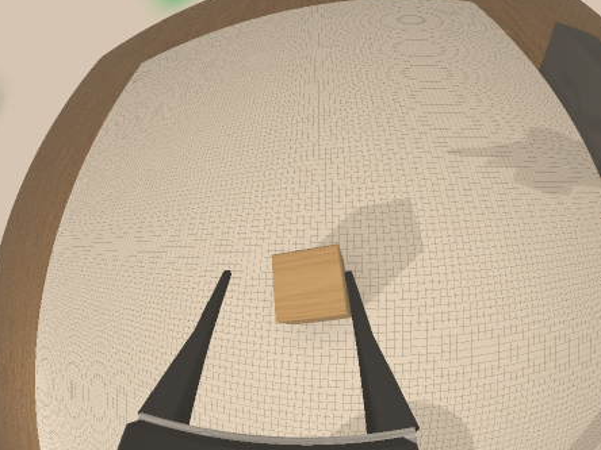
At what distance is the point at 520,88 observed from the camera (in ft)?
1.059

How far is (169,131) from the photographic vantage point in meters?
0.473

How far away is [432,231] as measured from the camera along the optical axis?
279 millimetres

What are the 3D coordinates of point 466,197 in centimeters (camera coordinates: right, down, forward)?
(20.3, -3.3, 28.3)

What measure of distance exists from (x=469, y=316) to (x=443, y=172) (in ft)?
0.586

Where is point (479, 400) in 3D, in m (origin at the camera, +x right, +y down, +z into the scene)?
(0.188, 0.184, 0.192)

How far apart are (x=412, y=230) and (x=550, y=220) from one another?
0.202 meters

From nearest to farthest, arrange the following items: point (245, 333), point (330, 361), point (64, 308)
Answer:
point (330, 361) < point (245, 333) < point (64, 308)

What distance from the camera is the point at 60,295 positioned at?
15.39 inches

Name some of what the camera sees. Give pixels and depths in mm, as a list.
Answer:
- block [310, 285]: 226 mm

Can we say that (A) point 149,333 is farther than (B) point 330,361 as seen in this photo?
Yes

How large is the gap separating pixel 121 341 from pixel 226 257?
0.226m

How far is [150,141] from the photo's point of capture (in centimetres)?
48.1

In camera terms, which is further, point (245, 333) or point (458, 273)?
point (245, 333)

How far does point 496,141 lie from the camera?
299 millimetres

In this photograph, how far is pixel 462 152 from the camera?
12.07 inches

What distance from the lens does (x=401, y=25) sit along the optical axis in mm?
457

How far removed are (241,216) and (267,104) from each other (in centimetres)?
21.4
